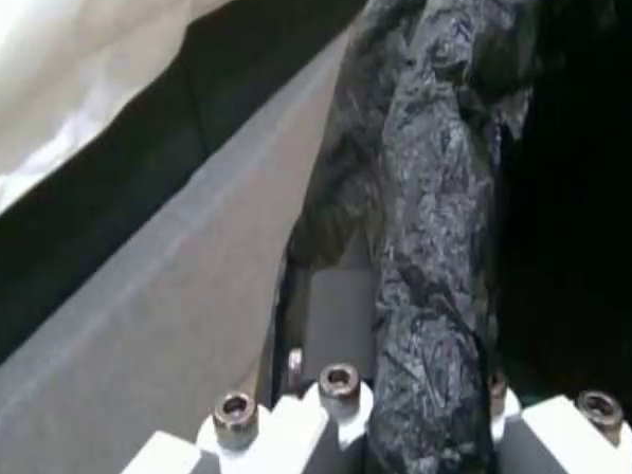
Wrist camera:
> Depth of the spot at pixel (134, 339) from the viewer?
44.6 centimetres
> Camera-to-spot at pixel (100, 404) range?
42.8 centimetres
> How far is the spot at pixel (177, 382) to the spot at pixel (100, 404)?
8.3 centimetres
